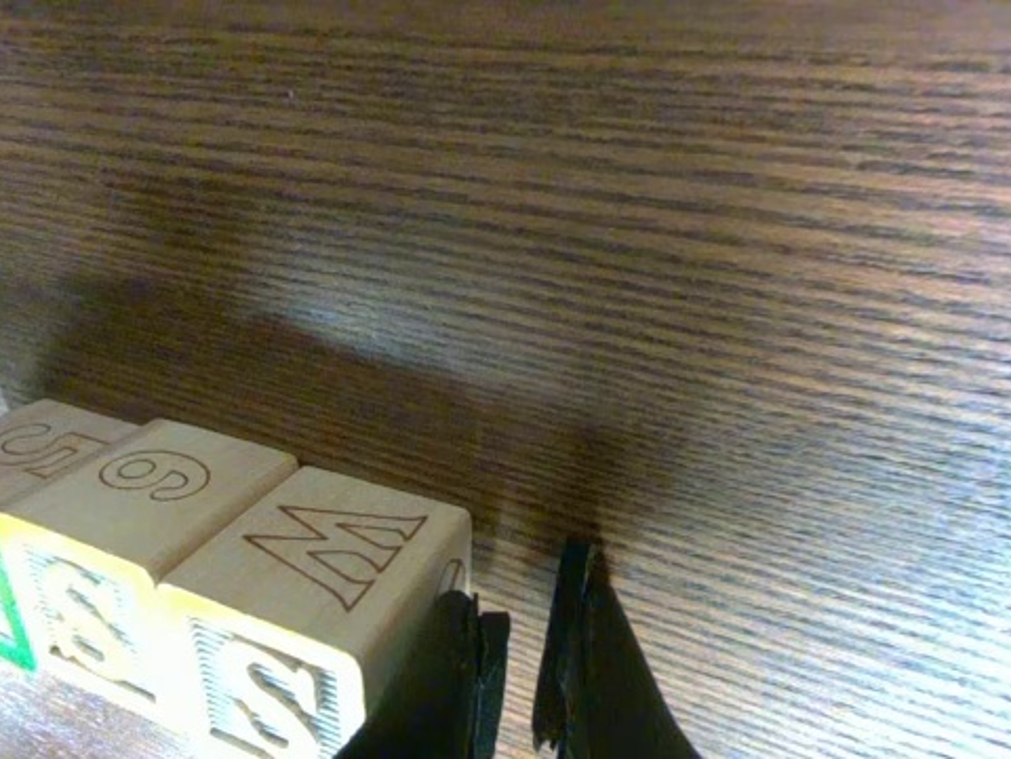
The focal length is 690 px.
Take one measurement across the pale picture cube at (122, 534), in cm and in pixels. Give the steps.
Real size ≈ 4.1 cm
Edge pixels: (55, 674), (177, 424)
Size in pixels = √((177 - 55)² + (674 - 424)²) = 278 px
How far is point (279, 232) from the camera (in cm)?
9.5
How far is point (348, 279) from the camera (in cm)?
9.3
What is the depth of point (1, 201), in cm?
11.6
